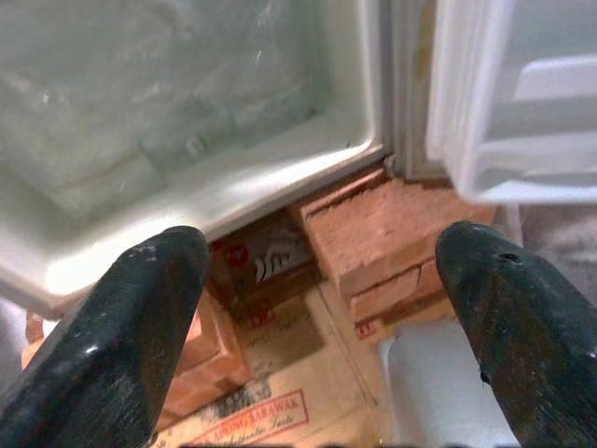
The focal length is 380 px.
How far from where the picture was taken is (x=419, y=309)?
0.549 meters

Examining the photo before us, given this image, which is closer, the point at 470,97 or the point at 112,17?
the point at 470,97

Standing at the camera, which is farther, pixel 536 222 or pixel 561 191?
pixel 536 222

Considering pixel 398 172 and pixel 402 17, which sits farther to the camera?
pixel 398 172

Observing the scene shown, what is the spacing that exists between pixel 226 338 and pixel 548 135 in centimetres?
40.6

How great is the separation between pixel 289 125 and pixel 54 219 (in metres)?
0.296

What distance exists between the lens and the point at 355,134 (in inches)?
17.71

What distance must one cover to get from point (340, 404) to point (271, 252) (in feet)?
0.872

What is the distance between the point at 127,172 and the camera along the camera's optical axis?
1.454 ft

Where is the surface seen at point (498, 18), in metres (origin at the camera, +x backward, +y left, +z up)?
(-0.209, -0.110, 0.113)

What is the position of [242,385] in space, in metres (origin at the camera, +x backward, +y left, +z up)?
(-0.544, 0.080, -0.232)

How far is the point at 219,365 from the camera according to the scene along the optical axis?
1.505 feet

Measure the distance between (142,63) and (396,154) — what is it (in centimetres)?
27.7

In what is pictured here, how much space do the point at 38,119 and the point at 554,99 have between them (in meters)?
0.430

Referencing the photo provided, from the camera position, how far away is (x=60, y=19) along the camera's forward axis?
0.315 m

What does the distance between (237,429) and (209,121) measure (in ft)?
1.317

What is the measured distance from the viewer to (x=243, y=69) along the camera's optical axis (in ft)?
1.354

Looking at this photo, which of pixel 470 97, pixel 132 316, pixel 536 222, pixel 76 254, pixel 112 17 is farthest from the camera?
pixel 536 222

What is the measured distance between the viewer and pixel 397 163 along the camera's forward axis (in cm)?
43.7

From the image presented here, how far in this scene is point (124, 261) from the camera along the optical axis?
7.0cm

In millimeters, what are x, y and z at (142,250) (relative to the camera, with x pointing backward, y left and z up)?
(-74, 30, -5)

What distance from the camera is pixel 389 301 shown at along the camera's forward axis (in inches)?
19.44

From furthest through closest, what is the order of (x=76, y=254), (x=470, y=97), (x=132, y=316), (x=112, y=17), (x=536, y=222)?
(x=536, y=222) → (x=76, y=254) → (x=112, y=17) → (x=470, y=97) → (x=132, y=316)
